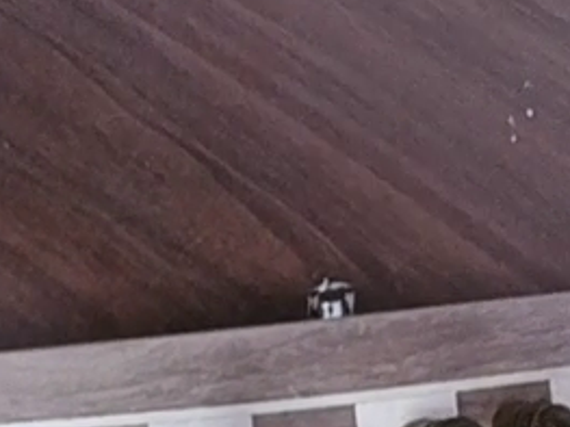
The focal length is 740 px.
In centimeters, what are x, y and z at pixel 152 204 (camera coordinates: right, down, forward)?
(-4.6, -0.3, 25.2)

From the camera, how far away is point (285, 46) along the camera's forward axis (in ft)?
0.887

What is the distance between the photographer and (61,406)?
208 millimetres

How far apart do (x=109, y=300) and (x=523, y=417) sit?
138 mm

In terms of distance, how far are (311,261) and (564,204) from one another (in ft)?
0.311

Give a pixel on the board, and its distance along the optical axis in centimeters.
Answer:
[317, 354], 21.4 centimeters

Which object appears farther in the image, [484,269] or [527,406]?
[484,269]

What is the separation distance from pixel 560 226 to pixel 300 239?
3.68 inches

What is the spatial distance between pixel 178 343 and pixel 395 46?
0.137m

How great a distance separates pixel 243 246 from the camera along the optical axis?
0.248 meters

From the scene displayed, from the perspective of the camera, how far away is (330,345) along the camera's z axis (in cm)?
21.5

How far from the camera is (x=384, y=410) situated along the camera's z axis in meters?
0.209

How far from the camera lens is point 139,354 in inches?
8.40

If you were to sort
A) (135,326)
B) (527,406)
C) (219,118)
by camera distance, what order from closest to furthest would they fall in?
1. (527,406)
2. (135,326)
3. (219,118)

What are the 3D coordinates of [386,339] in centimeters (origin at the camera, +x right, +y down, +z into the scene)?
(3.0, 3.7, 21.6)

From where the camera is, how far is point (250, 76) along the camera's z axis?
0.875 ft

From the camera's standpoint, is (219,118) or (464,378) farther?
(219,118)

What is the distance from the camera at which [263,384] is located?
21.1cm
